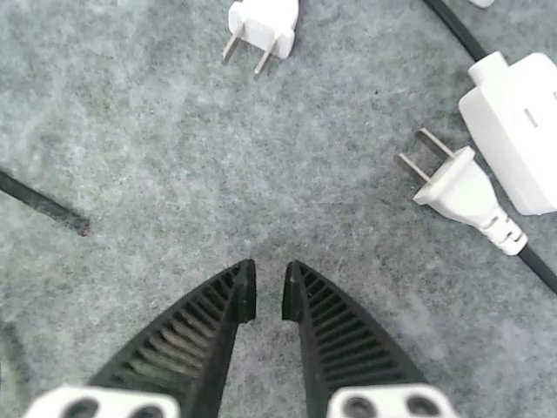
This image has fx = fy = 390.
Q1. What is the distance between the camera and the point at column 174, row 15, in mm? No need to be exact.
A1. Around 143 mm

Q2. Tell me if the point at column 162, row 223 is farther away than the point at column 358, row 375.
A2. Yes

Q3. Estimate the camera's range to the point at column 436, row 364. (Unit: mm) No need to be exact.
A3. Around 137 mm

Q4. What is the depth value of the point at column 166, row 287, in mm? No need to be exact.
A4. Around 134 mm

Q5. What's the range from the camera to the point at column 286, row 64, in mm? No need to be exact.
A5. Around 144 mm

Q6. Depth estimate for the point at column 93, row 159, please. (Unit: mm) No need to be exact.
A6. Around 137 mm

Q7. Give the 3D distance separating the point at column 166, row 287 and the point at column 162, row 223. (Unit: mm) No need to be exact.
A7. Around 22 mm

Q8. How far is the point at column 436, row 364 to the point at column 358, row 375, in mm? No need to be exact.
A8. Around 67 mm

